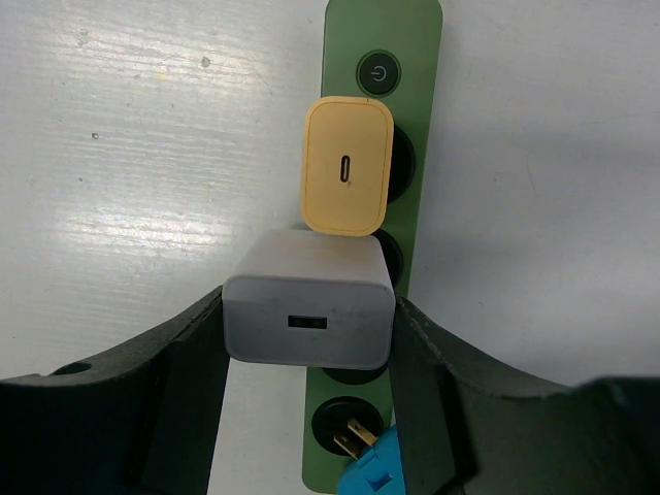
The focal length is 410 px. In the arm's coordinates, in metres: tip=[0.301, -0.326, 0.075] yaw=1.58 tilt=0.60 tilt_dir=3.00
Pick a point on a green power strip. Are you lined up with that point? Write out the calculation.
Green power strip: pixel (382, 51)
Going straight down, the gripper lands at: (312, 298)
Gap right in the image ≈ 0.029 m
Gap up in the image ≈ 0.089 m
Image right, in the arm's axes = (cos(yaw), sin(yaw)) = (cos(1.58), sin(1.58)) = (-0.009, 1.000)
Image up, in the arm's axes = (-sin(yaw), cos(yaw)) = (-1.000, -0.009)
Move = gap right × image right + gap up × image up = 0.029 × (-0.009, 1.000) + 0.089 × (-1.000, -0.009) = (-0.089, 0.028) m
Target = tip + move = (0.301, -0.326) + (-0.089, 0.028) = (0.212, -0.298) m
Distance to move = √((-0.089)² + 0.028²) = 0.093 m
Lined up (within 0.02 m)? 0.093 ≥ 0.02, so no
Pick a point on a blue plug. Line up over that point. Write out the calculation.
Blue plug: pixel (376, 471)
Going straight down, the gripper lands at: (312, 298)
Gap right in the image ≈ 0.031 m
Gap up in the image ≈ -0.096 m
Image right, in the arm's axes = (cos(yaw), sin(yaw)) = (cos(1.58), sin(1.58)) = (-0.009, 1.000)
Image up, in the arm's axes = (-sin(yaw), cos(yaw)) = (-1.000, -0.009)
Move = gap right × image right + gap up × image up = 0.031 × (-0.009, 1.000) + (-0.096) × (-1.000, -0.009) = (0.096, 0.032) m
Target = tip + move = (0.301, -0.326) + (0.096, 0.032) = (0.397, -0.294) m
Distance to move = √(0.096² + 0.032²) = 0.101 m
Lined up already (within 0.02 m)? 0.101 ≥ 0.02, so no
